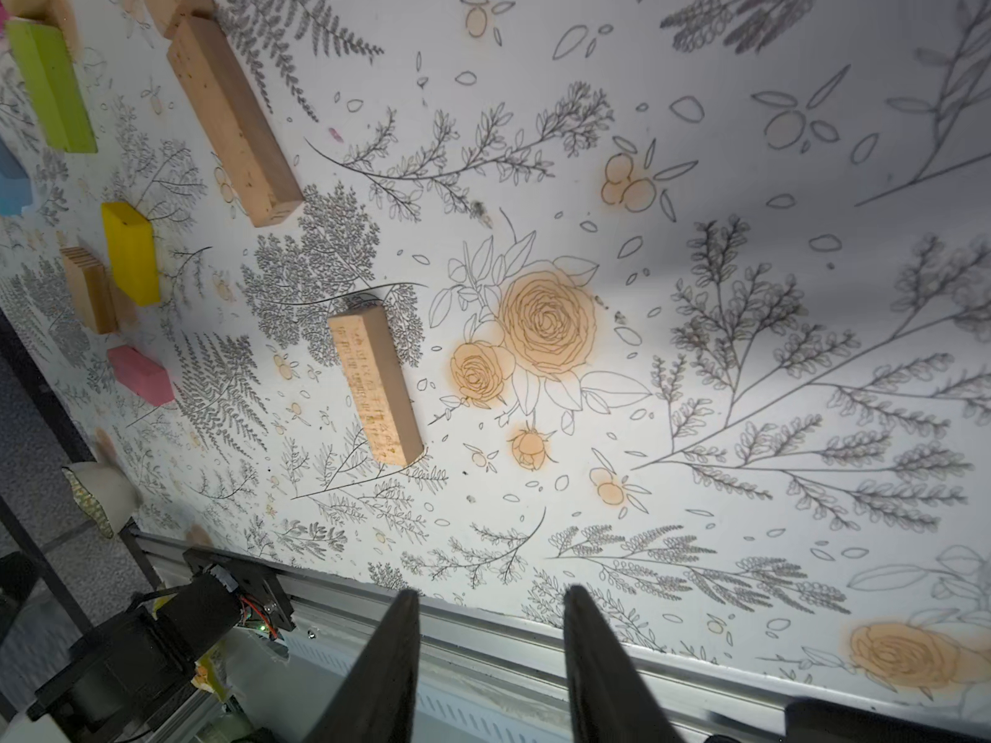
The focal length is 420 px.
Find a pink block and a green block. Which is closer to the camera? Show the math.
Pink block: at (135, 369), depth ≈ 34.0 cm
Green block: at (36, 42), depth ≈ 23.4 cm
Compare the depths: 23.4 < 34.0
Answer: green block
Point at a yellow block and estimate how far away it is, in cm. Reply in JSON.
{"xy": [127, 228], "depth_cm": 26.2}
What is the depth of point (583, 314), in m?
0.151
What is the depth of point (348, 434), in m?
0.251
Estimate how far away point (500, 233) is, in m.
0.154
